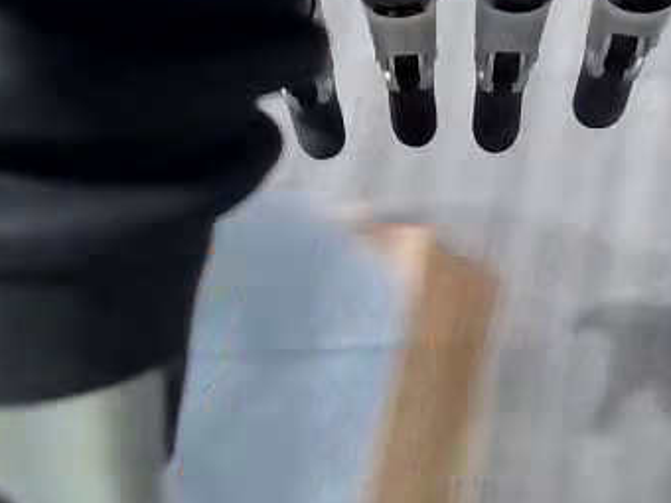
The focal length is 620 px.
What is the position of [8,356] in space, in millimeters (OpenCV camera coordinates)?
(-33, 10, 68)

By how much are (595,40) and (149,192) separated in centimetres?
11.3

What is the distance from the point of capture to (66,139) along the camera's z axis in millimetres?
60

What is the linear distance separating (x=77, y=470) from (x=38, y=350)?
0.019 m

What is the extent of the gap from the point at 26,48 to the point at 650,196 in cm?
64.4

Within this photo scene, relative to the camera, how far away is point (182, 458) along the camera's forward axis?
1.484 feet

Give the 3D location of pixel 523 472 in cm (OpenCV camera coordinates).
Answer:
(19.1, 22.4, 62.7)

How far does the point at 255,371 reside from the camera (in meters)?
0.502

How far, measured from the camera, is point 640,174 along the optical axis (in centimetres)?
60.5

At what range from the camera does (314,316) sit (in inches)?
21.03

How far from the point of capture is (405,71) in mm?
173

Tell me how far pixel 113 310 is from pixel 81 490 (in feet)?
0.083

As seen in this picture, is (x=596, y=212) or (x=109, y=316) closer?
(x=109, y=316)

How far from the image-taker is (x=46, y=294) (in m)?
0.067

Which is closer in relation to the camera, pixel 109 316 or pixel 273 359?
pixel 109 316

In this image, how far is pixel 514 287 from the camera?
25.77 inches

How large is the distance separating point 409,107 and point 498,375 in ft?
1.706

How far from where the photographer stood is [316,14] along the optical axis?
0.081 metres

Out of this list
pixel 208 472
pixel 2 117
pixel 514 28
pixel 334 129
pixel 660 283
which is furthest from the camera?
pixel 660 283

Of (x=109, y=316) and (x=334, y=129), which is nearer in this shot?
(x=109, y=316)

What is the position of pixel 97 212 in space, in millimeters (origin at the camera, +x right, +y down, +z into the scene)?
(-23, -4, 63)

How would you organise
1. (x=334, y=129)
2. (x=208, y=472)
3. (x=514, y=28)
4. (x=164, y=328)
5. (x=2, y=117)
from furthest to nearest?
(x=208, y=472) → (x=334, y=129) → (x=514, y=28) → (x=164, y=328) → (x=2, y=117)
